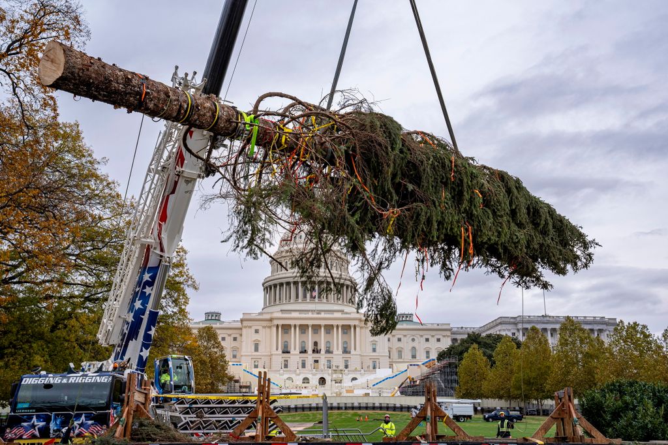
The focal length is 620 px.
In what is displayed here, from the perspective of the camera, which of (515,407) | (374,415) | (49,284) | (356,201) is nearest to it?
(356,201)

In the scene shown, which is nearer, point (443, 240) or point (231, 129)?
point (231, 129)

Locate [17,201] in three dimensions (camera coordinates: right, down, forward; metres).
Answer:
(-7.80, -0.52, 15.23)

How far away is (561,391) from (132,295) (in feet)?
28.8

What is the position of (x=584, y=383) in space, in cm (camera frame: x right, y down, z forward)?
(1554, 1000, 3822)

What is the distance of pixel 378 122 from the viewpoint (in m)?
8.06

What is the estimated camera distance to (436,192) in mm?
8805

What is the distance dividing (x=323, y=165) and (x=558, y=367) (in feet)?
122

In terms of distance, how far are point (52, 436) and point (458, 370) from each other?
71.0 m

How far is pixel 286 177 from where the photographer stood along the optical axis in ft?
24.8

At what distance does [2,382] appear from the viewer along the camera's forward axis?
24.7 meters

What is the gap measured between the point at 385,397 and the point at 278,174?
61.9m

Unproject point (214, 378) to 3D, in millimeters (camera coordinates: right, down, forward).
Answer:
(-12430, 16155, 64062)

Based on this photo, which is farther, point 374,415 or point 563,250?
point 374,415

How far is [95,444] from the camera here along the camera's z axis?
743cm

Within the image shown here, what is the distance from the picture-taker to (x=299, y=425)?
3659cm

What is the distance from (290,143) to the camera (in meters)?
7.61

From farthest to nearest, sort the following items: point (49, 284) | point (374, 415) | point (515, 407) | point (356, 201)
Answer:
point (515, 407), point (374, 415), point (49, 284), point (356, 201)

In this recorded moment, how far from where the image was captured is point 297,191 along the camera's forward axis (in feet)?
24.4

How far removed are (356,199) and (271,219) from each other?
1298mm

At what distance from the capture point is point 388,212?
801 centimetres

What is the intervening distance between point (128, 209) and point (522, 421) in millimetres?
29814

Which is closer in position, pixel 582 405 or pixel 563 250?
pixel 563 250
